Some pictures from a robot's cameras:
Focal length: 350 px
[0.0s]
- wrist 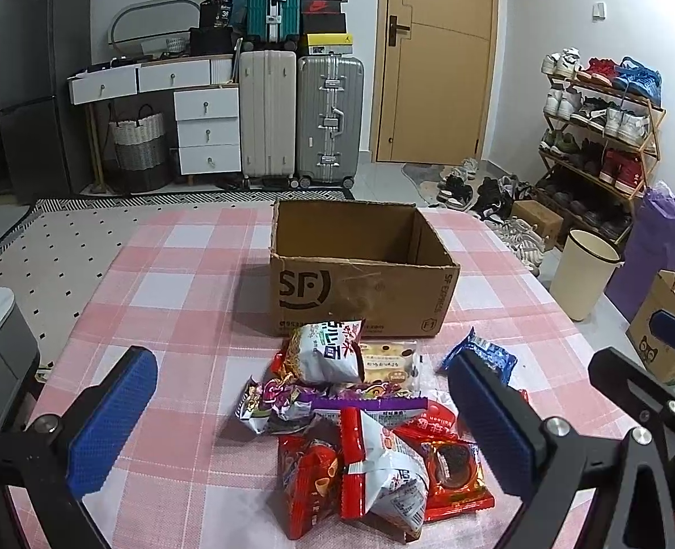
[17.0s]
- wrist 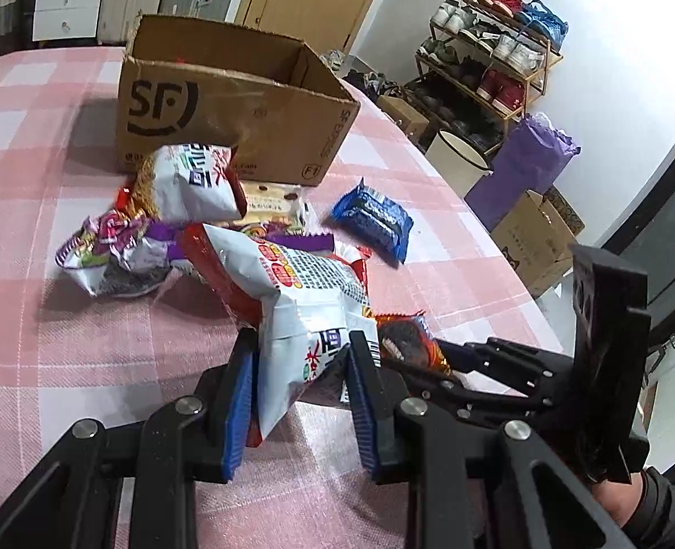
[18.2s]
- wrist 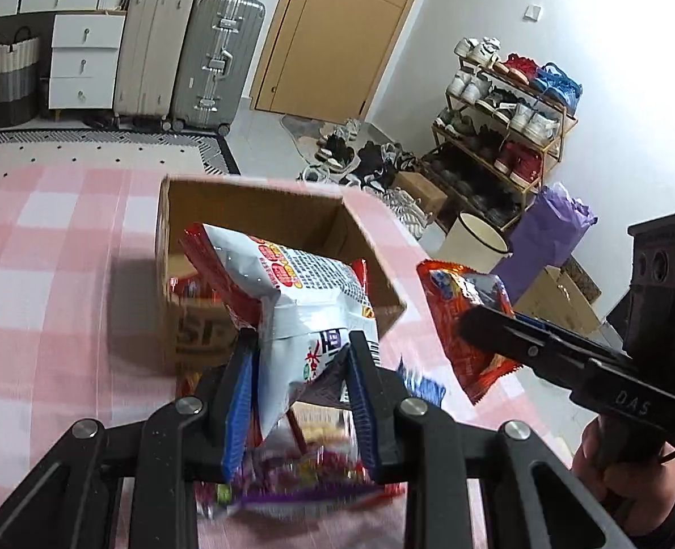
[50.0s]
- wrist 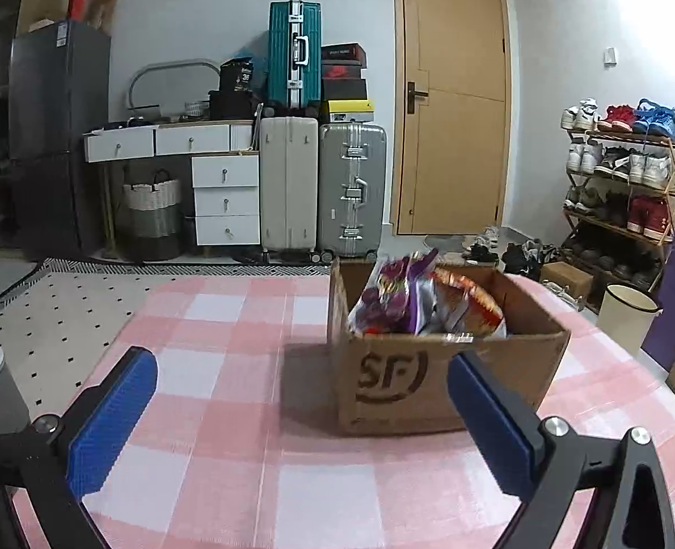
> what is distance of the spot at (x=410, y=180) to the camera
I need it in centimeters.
277.5
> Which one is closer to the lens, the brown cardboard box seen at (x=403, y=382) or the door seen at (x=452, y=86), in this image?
brown cardboard box
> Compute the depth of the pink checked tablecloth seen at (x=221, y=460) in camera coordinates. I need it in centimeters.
28.2
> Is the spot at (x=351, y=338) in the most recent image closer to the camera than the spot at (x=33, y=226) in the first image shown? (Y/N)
Y
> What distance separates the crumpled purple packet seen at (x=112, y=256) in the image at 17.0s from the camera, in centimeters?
18.9
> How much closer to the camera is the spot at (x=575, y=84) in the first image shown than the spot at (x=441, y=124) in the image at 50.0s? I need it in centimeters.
96.8
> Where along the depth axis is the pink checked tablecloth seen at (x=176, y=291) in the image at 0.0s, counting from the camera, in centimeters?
51.6
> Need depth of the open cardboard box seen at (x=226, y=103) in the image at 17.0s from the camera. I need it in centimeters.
26.8
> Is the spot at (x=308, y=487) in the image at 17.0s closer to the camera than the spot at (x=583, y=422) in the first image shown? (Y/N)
Y
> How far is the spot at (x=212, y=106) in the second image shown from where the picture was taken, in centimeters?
26.5
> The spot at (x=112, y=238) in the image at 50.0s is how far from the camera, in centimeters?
205.6
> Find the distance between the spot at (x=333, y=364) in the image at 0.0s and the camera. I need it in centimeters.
35.3
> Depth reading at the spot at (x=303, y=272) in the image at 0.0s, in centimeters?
41.6
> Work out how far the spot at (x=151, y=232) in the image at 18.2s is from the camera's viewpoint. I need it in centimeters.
46.0
